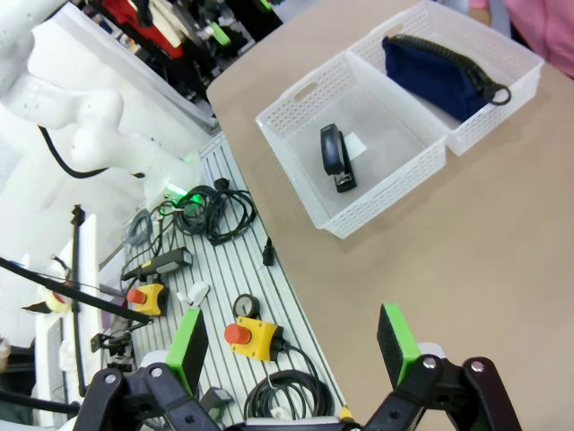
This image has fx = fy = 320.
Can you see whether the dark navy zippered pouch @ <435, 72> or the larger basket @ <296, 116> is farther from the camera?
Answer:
The larger basket
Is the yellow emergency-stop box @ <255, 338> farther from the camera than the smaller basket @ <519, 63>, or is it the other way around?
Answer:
The yellow emergency-stop box
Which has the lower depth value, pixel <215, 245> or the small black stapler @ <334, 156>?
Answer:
The small black stapler @ <334, 156>
